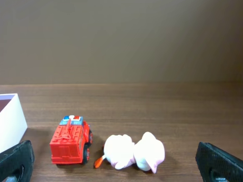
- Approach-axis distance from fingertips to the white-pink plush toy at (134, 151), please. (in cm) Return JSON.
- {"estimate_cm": 14.9}
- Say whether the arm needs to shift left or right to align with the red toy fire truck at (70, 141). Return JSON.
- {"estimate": "left"}
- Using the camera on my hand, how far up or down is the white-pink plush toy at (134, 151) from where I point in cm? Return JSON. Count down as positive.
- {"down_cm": 15.3}
